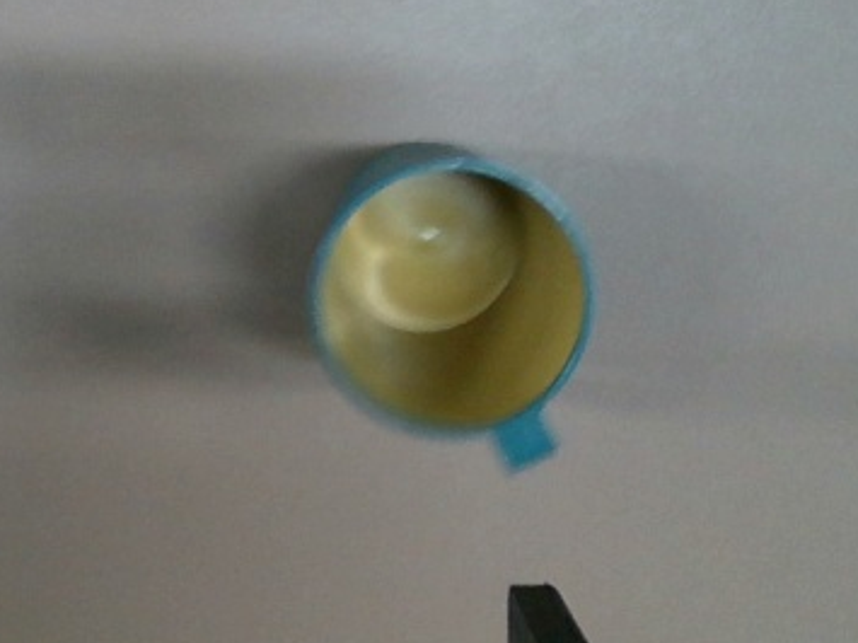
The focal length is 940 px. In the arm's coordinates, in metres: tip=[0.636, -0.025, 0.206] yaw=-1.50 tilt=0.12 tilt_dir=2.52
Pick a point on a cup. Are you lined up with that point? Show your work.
Cup: at (450, 286)
Where the gripper would land: (305, 300)
Offset right in the image ≈ 0.058 m
Offset up in the image ≈ 0.006 m
Image right, in the arm's axes = (cos(yaw), sin(yaw)) = (cos(-1.50), sin(-1.50)) = (0.071, -0.997)
Image up, in the arm's axes = (-sin(yaw), cos(yaw)) = (0.997, 0.071)
Move = offset right * image right + offset up * image up = 0.058 * (0.071, -0.997) + 0.006 * (0.997, 0.071) = (0.010, -0.057) m
Goal = tip + move = (0.636, -0.025) + (0.010, -0.057) = (0.646, -0.082) m
Length of the move = sqrt(0.010^2 + (-0.057)^2) = 0.058 m
Lined up (within 0.02 m)? 0.058 >= 0.02, so no
